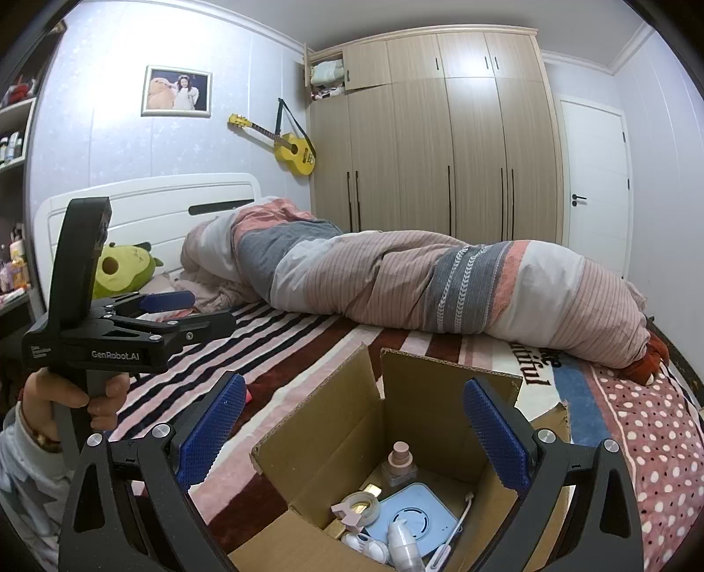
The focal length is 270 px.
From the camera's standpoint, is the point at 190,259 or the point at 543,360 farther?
the point at 190,259

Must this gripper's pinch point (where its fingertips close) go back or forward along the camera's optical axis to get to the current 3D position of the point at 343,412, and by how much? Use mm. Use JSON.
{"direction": "forward", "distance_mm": 99}

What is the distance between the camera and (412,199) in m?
2.00

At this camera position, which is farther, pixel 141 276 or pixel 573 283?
pixel 141 276

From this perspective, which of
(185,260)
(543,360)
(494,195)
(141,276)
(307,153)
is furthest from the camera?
(307,153)

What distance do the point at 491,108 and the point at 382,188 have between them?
1136mm

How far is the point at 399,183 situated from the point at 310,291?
64.77 inches

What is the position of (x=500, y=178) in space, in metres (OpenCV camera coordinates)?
(1.097, -0.893, 1.625)

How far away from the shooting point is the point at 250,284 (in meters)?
0.89

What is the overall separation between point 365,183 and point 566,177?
169.8 centimetres

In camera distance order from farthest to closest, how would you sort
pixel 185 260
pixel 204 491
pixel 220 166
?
1. pixel 220 166
2. pixel 185 260
3. pixel 204 491

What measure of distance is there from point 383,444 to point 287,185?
2.20m

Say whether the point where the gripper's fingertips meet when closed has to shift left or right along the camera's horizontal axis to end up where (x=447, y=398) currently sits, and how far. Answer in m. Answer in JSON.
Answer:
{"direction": "right", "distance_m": 0.086}

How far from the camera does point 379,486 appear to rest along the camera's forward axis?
0.27 m

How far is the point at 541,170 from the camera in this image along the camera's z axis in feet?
4.75

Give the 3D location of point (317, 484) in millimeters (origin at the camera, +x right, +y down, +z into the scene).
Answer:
(-29, 161, 196)

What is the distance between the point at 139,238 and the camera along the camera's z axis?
0.98 m

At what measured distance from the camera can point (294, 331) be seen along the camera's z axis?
0.74 m

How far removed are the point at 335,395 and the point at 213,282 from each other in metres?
0.90

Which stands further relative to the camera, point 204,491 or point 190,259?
point 190,259

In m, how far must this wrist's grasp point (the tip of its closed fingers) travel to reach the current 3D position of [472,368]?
0.12

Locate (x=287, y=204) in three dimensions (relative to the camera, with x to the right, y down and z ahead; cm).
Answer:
(-24.9, -37.4, 99.4)

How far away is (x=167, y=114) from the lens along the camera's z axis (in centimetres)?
99.5

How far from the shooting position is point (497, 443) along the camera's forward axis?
0.07m

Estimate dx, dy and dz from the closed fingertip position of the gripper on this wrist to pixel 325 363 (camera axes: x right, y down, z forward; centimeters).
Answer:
(-5.5, 9.7, 43.4)

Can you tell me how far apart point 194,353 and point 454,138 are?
6.829ft

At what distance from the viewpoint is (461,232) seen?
191.8cm
